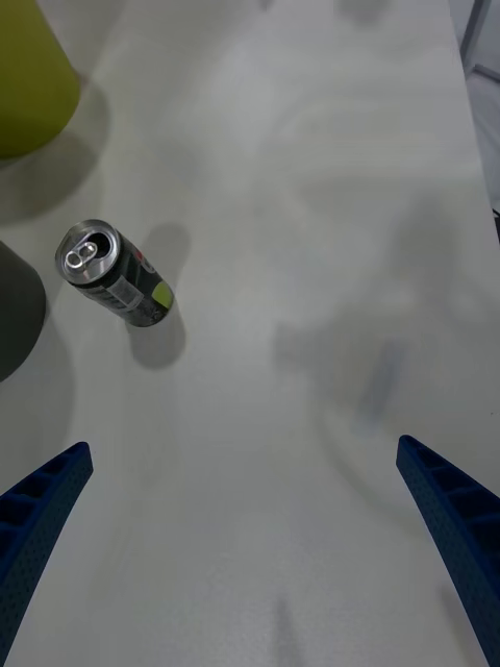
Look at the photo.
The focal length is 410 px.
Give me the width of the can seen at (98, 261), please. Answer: Maybe 5.3 centimeters.
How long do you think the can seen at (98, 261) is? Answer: Roughly 10.9 centimeters.
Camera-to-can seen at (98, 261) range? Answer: It's roughly 29.3 centimeters from the lens.
